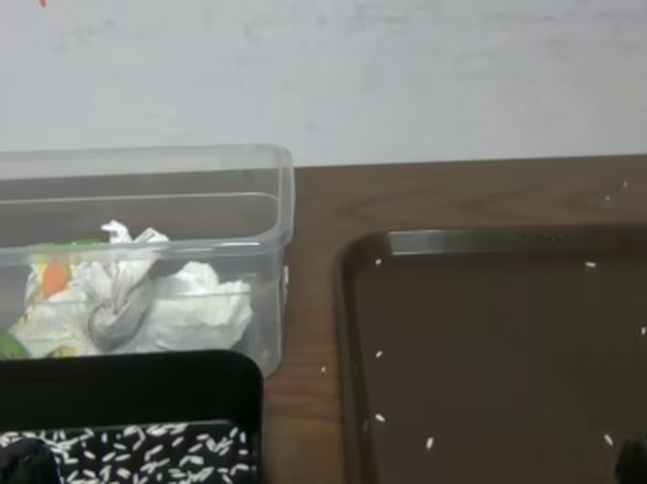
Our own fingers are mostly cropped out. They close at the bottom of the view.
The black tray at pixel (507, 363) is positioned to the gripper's right.
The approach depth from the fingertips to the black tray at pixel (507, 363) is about 0.22 meters.
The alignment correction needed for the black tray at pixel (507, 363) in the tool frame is 0.10 meters right and 0.14 meters down.
